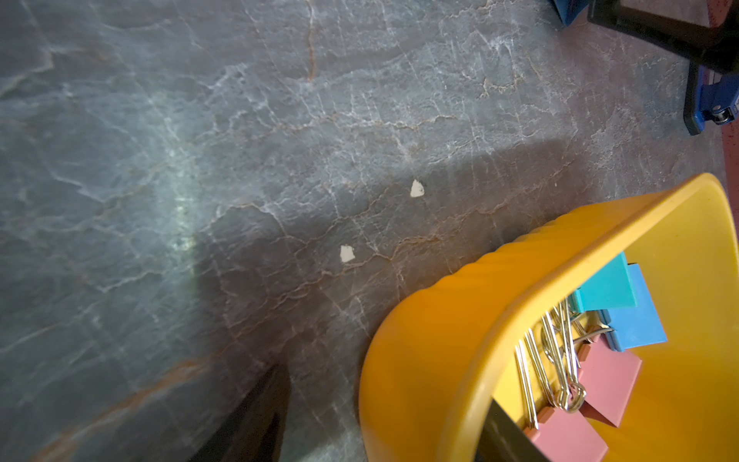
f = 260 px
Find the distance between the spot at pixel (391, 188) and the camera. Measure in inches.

4.9 inches

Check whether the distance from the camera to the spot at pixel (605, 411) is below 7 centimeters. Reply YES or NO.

NO

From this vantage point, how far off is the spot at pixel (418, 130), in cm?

13.2 centimeters

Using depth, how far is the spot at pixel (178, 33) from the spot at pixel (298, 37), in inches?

1.7 inches

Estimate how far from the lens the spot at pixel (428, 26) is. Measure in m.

0.138 meters

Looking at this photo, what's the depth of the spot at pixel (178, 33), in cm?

8.8 centimeters

